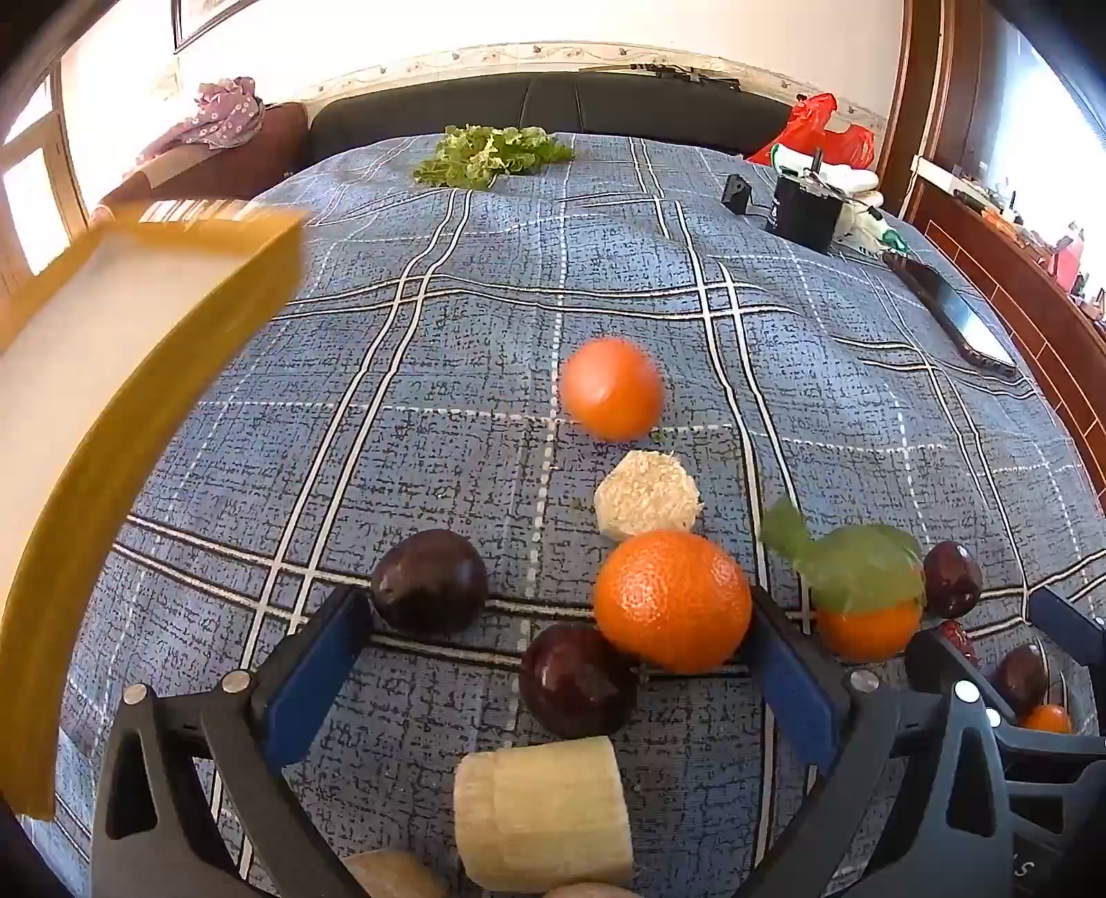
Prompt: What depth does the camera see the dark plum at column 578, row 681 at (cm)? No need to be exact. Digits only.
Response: 8

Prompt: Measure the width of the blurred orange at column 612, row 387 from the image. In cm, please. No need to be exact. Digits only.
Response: 3

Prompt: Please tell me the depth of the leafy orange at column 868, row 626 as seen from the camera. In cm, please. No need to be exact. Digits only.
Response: 8

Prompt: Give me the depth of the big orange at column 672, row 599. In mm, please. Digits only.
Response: 80

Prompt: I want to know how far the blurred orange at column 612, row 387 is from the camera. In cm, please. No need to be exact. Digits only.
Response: 13

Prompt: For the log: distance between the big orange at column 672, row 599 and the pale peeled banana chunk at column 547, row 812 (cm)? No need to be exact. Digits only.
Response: 5

